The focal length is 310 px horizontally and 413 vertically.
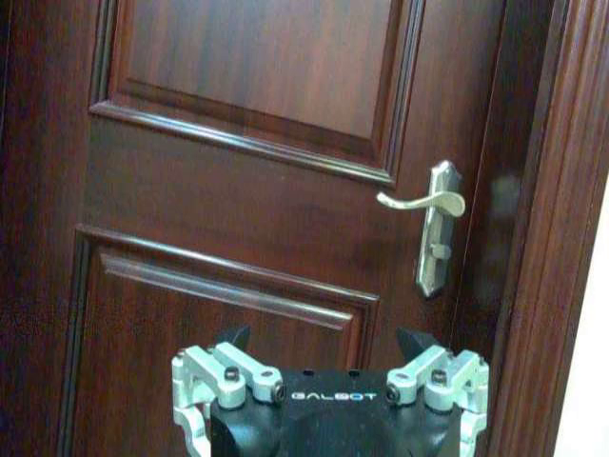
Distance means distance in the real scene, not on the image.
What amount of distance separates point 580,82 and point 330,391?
0.384 metres

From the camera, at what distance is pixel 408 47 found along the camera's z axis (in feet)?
1.417

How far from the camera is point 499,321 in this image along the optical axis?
363 mm

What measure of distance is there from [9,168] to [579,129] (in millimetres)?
717

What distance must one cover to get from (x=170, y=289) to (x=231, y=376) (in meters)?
0.357

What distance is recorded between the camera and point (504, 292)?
0.361m

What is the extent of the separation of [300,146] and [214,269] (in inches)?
7.15

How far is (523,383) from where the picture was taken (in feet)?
1.118

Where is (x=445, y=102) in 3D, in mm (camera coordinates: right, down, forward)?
(193, -138, 436)

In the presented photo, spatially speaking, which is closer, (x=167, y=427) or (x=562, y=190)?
(x=562, y=190)

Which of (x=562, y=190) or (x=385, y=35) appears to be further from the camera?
(x=385, y=35)

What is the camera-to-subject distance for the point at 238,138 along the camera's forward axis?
1.428 feet

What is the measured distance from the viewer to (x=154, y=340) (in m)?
0.448

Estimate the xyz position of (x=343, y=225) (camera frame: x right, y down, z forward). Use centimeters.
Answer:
(4.9, -0.8, 44.3)

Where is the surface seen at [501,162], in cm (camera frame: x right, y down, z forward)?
(24.6, -6.7, 39.2)

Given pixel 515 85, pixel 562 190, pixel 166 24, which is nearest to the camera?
pixel 562 190

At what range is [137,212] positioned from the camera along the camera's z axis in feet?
1.437

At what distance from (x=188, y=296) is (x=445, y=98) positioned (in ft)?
1.395

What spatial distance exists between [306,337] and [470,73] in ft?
1.204

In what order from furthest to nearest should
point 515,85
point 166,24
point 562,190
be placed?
point 166,24 > point 515,85 > point 562,190

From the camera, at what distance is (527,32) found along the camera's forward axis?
378mm

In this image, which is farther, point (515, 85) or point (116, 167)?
point (116, 167)

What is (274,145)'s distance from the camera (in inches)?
17.20
